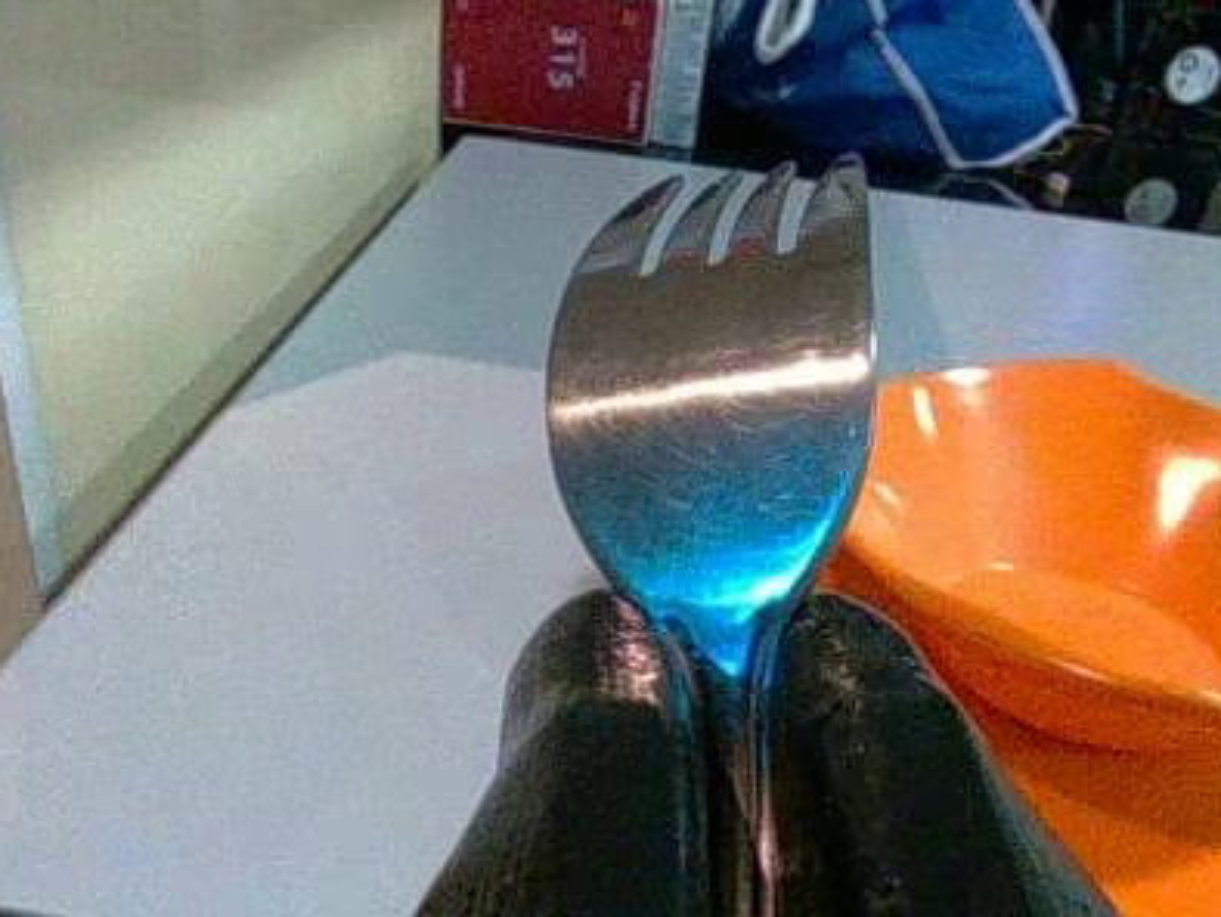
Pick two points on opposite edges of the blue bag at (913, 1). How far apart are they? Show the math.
Actual size ≈ 21.6 cm
Opposite edges: (723, 1), (1027, 1)
Size in pixels = 1027 − 723 = 304 px
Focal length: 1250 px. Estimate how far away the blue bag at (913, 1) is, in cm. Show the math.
Distance = focal length × actual size / size in pixels = 1250 × 21.6 / 304 = 88.8 cm
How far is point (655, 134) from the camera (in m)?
0.861
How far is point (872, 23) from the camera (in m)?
0.846
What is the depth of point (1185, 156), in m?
1.066
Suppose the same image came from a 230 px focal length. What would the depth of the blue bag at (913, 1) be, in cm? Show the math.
Distance = focal length × actual size / size in pixels = 230 × 21.6 / 304 = 16.3 cm
